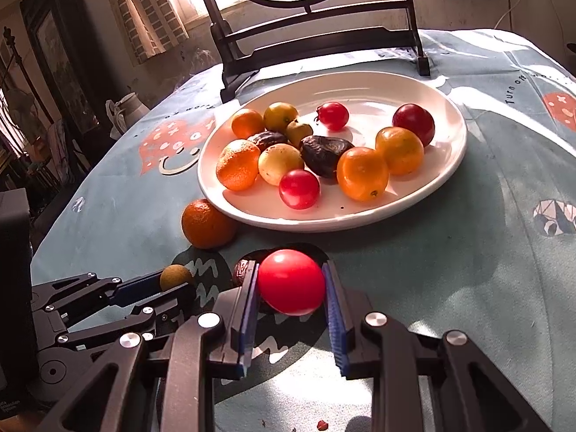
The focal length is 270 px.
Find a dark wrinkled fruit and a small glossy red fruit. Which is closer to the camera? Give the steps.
Dark wrinkled fruit: at (322, 153), depth ≈ 20.5 cm
Small glossy red fruit: at (290, 279), depth ≈ 10.6 cm
Compare the depths: 10.6 < 20.5
Answer: small glossy red fruit
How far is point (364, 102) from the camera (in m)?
0.301
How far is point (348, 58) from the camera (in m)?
0.453
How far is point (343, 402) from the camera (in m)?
0.113
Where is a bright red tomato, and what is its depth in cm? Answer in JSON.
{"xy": [412, 117], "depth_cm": 20.2}
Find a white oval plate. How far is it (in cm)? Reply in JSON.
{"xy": [371, 96], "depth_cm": 30.1}
